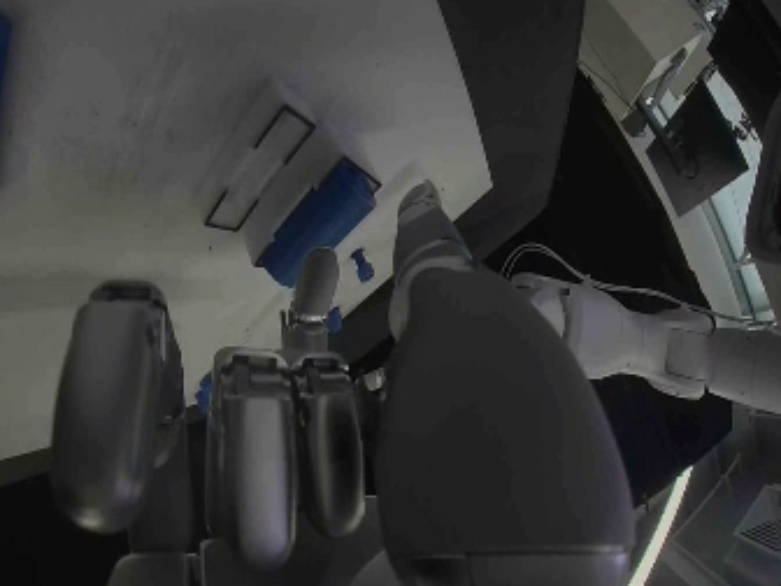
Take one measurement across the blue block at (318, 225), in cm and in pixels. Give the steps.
True size: about 2.6 cm
Endpoints: (298, 207), (339, 245)
Apparent size = sqrt((339 - 298)^2 + (245 - 207)^2) = 56 px
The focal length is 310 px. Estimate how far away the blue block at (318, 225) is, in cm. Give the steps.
Depth = focal length * true size / apparent size = 310 * 2.6 / 56 = 14.4 cm
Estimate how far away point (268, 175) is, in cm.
13.5
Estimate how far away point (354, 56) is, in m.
0.111
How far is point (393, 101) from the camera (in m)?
0.145
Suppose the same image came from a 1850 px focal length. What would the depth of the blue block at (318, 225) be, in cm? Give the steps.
Depth = focal length * true size / apparent size = 1850 * 2.6 / 56 = 85.9 cm
